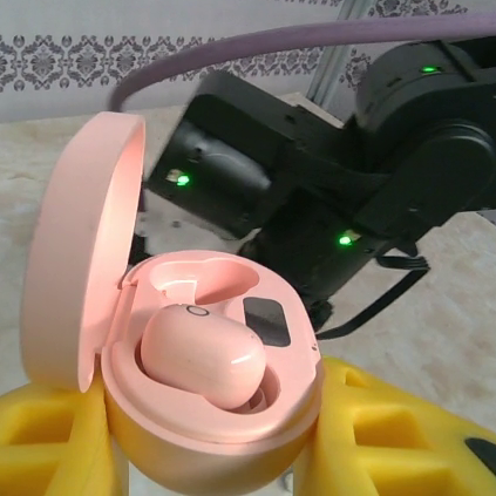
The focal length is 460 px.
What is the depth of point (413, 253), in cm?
21.1
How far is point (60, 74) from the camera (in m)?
0.601
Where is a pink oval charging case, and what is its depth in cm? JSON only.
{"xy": [172, 446], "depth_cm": 6.6}
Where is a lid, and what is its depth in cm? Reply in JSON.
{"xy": [83, 232], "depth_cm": 5.9}
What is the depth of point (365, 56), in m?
0.875
